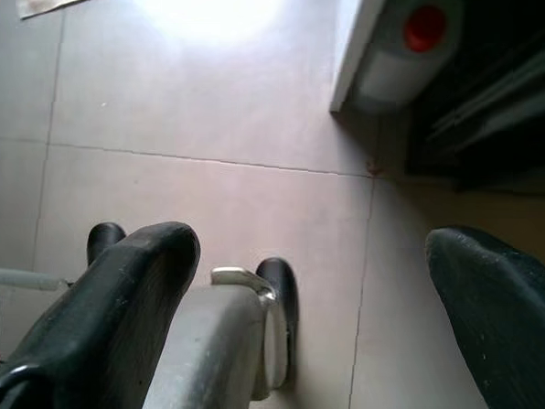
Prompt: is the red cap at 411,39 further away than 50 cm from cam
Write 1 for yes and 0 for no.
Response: 0

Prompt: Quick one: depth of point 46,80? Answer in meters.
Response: 0.687 m

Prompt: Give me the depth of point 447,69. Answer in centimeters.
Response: 44.0 cm

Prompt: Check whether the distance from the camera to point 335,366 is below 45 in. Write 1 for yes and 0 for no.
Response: 1

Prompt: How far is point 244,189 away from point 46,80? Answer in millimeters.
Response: 429 mm

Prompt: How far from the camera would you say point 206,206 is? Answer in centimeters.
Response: 64.8 cm

